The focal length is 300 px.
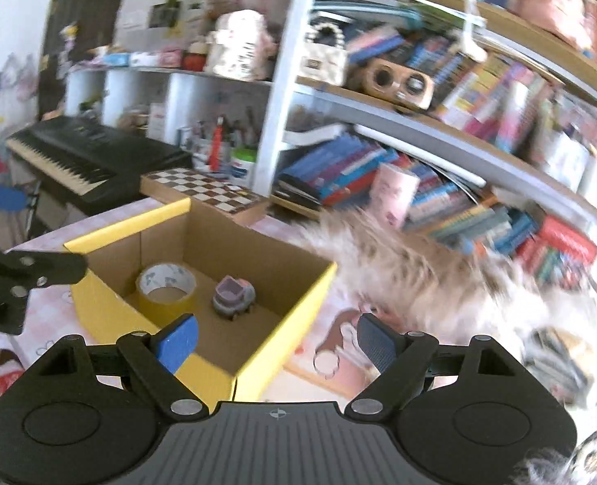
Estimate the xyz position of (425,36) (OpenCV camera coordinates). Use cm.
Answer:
(28.3, -44.3, 51.3)

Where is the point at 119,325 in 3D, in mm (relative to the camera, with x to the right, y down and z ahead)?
(-161, 75, 237)

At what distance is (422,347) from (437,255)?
0.47 meters

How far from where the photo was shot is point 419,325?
0.45 meters

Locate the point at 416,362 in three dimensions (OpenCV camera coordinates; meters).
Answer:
(0.032, 0.032, 0.074)

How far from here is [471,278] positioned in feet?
1.51

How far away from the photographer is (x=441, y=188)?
2.044ft

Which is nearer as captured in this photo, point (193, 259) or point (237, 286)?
point (237, 286)

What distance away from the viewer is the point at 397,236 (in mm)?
528

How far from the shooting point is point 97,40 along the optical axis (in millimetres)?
1138

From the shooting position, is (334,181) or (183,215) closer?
(183,215)

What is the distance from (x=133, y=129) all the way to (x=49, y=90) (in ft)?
4.70

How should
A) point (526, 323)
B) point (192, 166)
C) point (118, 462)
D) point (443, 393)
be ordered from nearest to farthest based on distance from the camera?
1. point (118, 462)
2. point (443, 393)
3. point (526, 323)
4. point (192, 166)

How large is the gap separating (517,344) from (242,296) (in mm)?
464

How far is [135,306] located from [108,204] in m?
0.35

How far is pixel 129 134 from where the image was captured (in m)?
0.86

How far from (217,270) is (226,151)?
0.55 metres

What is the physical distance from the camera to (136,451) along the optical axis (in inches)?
1.51

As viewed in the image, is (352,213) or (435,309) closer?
(435,309)

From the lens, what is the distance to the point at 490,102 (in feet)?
1.68

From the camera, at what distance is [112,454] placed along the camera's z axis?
0.118 ft

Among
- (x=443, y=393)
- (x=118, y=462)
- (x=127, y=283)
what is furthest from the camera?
(x=127, y=283)
